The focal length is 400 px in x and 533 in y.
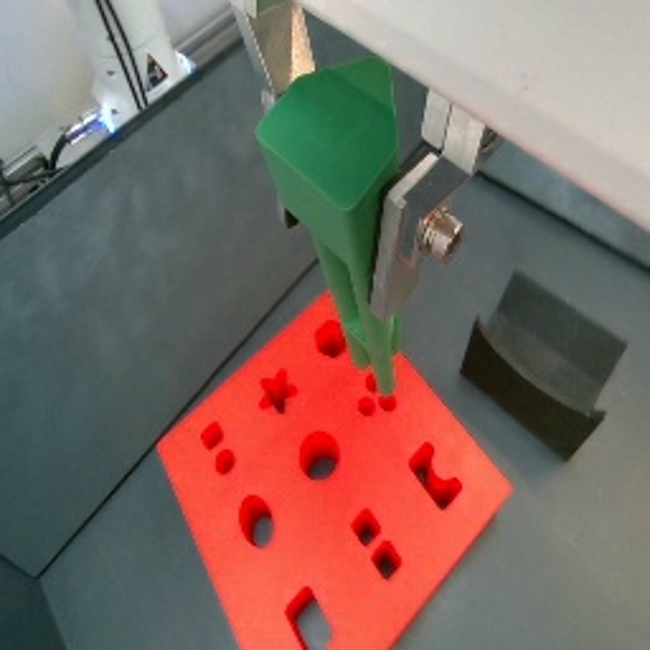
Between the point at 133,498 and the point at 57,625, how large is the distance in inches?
3.95

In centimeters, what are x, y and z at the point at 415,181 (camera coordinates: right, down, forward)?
(2.6, -2.9, 10.7)

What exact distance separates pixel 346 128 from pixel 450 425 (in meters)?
0.289

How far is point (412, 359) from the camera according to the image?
451 millimetres

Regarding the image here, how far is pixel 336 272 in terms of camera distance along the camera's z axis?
16.5 cm

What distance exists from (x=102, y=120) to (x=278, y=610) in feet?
1.893

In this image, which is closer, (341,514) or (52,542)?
(341,514)

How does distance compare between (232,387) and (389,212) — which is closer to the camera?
(389,212)

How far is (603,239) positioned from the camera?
0.484 metres

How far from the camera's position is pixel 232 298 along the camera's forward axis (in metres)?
0.470

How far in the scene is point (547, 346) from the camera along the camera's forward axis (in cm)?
43.2

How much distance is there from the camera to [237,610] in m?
0.312

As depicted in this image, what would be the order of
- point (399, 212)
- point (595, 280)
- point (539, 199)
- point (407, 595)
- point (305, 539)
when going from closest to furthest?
point (399, 212)
point (407, 595)
point (305, 539)
point (595, 280)
point (539, 199)

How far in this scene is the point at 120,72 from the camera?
0.536 m

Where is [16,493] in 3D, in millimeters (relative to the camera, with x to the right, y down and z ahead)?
(-286, 119, 374)

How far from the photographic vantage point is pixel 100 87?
0.570 m

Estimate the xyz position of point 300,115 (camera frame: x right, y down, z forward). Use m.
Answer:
(-0.005, -0.049, 0.123)

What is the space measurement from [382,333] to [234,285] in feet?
1.073

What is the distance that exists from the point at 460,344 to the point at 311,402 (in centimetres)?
18.7

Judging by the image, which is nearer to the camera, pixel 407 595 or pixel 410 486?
pixel 407 595

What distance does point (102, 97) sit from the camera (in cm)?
57.9

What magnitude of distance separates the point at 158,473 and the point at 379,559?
240 mm

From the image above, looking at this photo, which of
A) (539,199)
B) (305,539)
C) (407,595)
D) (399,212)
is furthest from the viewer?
(539,199)
